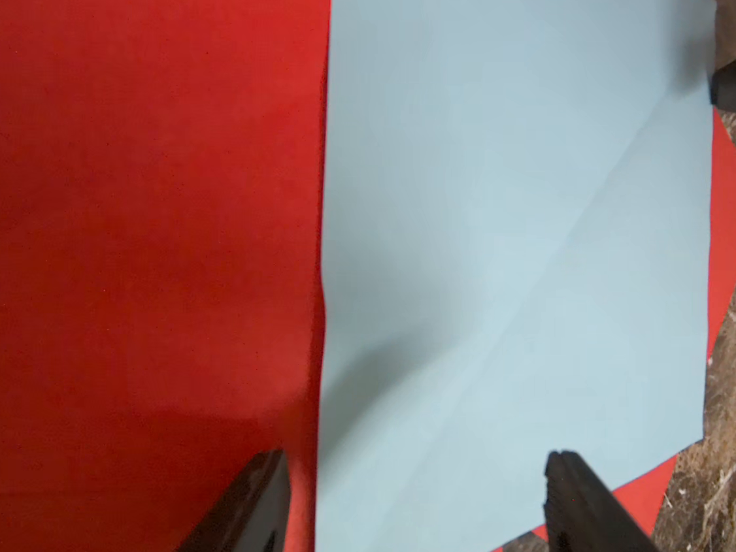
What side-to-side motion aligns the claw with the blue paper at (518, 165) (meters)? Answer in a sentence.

Taken left-right from the claw, the blue paper is located 0.031 m to the right.

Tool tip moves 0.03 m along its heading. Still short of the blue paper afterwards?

Yep

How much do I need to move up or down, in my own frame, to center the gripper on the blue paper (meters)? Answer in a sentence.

In end-effector coordinates, the vertical delta from the gripper's pointing axis to the blue paper is 0.043 m up.

